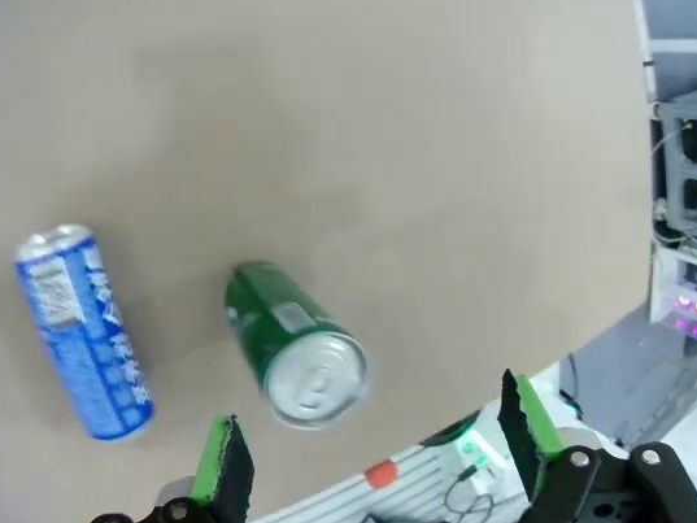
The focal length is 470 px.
Quick one: depth of the spot at pixel (64, 227)?
[a] 10.2 inches [b] 5.0 inches
=> [a] 10.2 inches
Work out how far the spot at pixel (522, 338) is from the spot at pixel (492, 500).
[a] 17.2 inches [b] 8.5 inches [c] 69.7 inches [d] 34.6 inches
=> [a] 17.2 inches
i need the depth for the spot at pixel (522, 338)
[a] 18.2 inches [b] 28.7 inches [c] 11.6 inches [d] 7.3 inches
=> [a] 18.2 inches
